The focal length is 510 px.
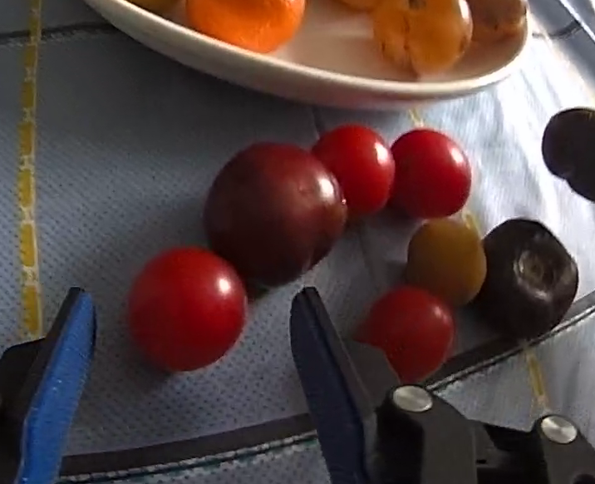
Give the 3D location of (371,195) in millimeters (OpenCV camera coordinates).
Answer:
(23, -14, 156)

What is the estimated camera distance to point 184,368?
0.122 metres

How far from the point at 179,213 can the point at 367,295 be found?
0.065 metres

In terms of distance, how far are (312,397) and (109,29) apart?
166 millimetres

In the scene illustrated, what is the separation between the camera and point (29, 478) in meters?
0.062

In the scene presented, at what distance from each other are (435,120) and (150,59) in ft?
0.410

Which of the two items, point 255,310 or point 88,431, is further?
point 255,310

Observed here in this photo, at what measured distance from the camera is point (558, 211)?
0.213 metres

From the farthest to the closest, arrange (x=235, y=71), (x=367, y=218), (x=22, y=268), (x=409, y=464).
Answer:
(x=367, y=218), (x=235, y=71), (x=22, y=268), (x=409, y=464)

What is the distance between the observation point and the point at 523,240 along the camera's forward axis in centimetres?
16.5

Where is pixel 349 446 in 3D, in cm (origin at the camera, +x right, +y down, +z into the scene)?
(1.0, 3.4, 8.0)

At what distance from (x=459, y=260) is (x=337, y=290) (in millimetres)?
39

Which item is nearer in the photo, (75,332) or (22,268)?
(75,332)

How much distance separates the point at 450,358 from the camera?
0.159m

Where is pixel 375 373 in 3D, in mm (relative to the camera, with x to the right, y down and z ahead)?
(15, 24, 93)

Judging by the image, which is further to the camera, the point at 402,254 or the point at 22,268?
the point at 402,254

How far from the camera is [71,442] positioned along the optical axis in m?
0.114

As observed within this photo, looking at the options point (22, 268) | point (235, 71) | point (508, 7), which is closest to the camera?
point (22, 268)

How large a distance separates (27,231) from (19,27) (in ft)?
0.327

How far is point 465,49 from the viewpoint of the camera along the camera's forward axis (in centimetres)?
20.0

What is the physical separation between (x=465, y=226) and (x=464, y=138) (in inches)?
2.94

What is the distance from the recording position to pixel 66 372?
90mm

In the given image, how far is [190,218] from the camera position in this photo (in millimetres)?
157
